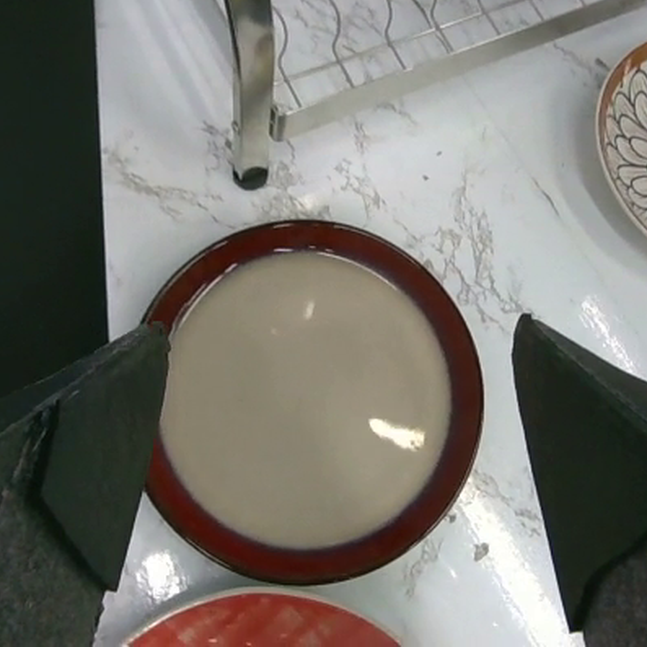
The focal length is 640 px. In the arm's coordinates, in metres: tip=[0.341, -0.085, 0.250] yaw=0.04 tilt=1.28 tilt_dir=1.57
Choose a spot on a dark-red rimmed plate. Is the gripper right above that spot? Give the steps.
Dark-red rimmed plate: pixel (312, 403)
Where the gripper would land: (295, 448)
Gap right in the image ≈ 0.009 m
Gap up in the image ≈ 0.026 m
Image right, in the arm's axes = (cos(yaw), sin(yaw)) = (cos(0.04), sin(0.04)) = (0.999, 0.040)
Image up, in the arm's axes = (-sin(yaw), cos(yaw)) = (-0.040, 0.999)
Move = gap right × image right + gap up × image up = 0.009 × (0.999, 0.040) + 0.026 × (-0.040, 0.999) = (0.008, 0.026) m
Target = tip + move = (0.341, -0.085) + (0.008, 0.026) = (0.349, -0.059) m
Length of the move = √(0.008² + 0.026²) = 0.027 m
Lined up (within 0.02 m)? 0.027 ≥ 0.02, so no
